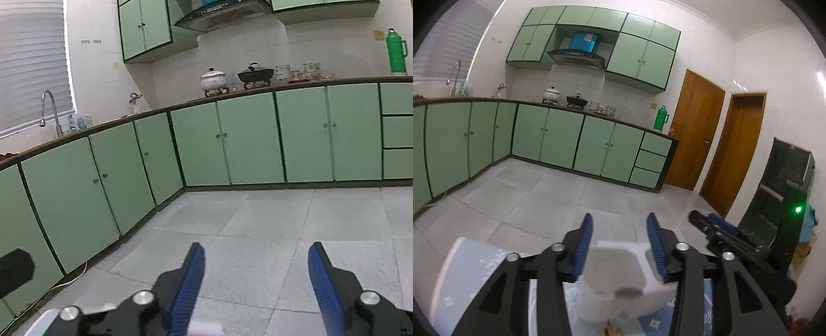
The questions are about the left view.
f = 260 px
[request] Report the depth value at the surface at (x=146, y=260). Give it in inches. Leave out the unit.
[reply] 55.5
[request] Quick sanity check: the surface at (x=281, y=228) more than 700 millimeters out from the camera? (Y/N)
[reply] Y
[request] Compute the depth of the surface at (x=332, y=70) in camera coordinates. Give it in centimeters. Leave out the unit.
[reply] 193.5
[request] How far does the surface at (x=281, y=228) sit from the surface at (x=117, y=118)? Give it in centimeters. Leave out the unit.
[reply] 184.1
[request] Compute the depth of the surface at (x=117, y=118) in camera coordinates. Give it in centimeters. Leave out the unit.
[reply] 240.7
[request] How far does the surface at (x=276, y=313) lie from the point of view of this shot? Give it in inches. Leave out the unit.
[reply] 32.8
